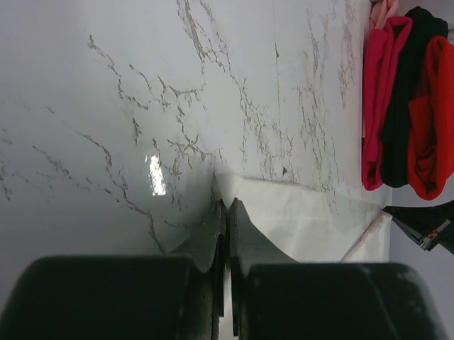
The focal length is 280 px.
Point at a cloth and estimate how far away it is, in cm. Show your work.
Pixel: (430, 142)
Endpoints: (430, 40), (430, 199)
Size in the image = 199 − 40 = 159 px
Real size ≈ 19.0 cm
Depth = focal length × real size ÷ size in the image = 280 × 19.0 ÷ 159 = 33.5 cm
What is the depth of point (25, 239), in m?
0.083
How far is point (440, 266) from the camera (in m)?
0.670
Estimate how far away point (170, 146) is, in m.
0.124
